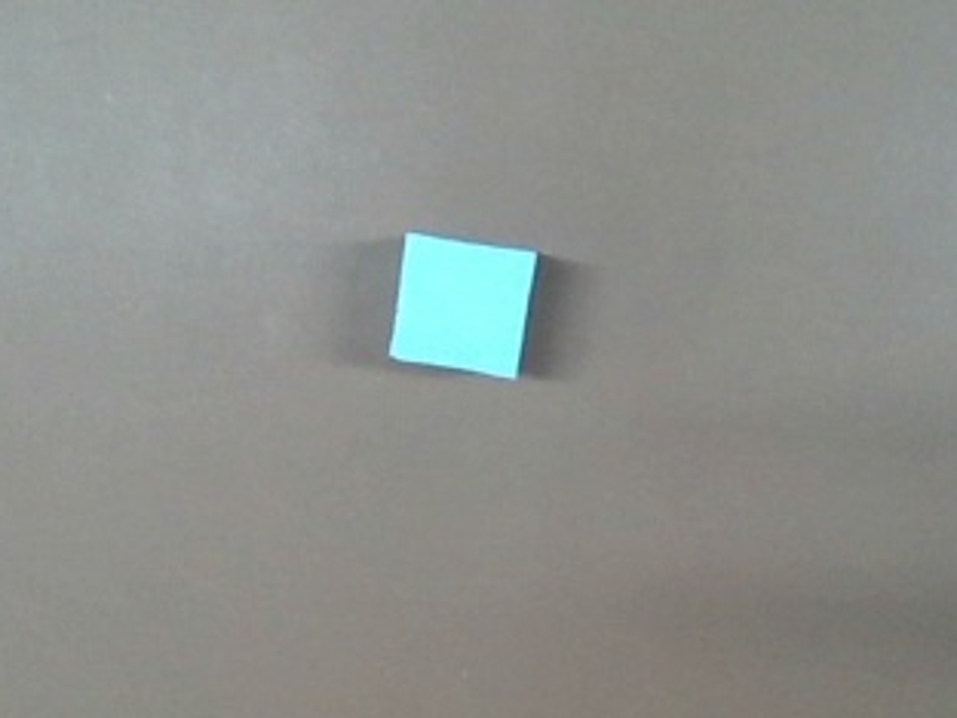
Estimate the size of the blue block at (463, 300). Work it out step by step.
True size ≈ 5.8 cm
Edges: (454, 367), (472, 242)
Size in the image = sqrt((472 - 454)^2 + (367 - 242)^2) = 126 px
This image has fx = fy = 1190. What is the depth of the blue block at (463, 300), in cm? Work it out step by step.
Distance = focal length * true size / size in the image = 1190 * 5.8 / 126 = 54.8 cm
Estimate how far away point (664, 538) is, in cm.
62.7
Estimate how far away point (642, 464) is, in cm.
62.0
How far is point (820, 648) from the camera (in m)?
0.633
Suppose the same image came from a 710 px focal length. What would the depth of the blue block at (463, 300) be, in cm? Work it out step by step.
Distance = focal length * true size / size in the image = 710 * 5.8 / 126 = 32.7 cm
